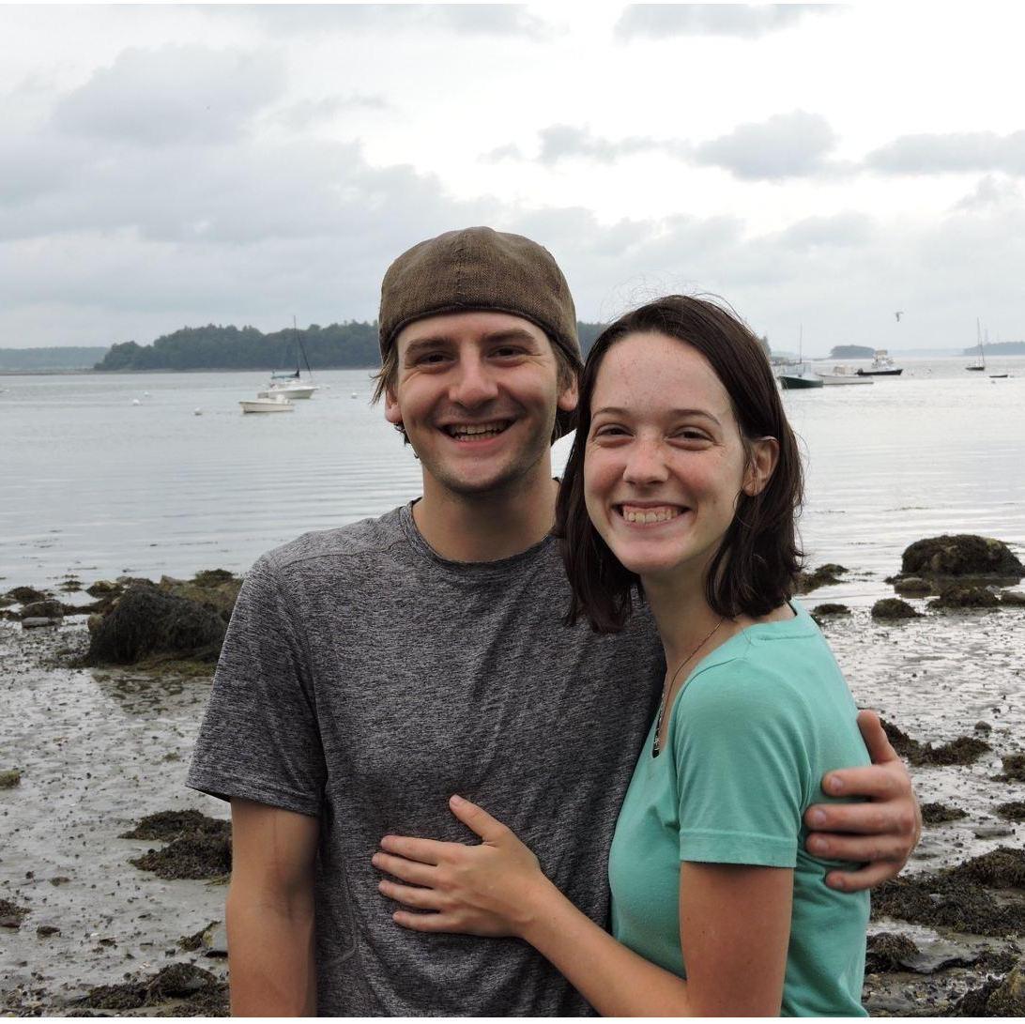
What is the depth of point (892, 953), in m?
7.010
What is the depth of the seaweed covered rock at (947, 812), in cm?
932.0
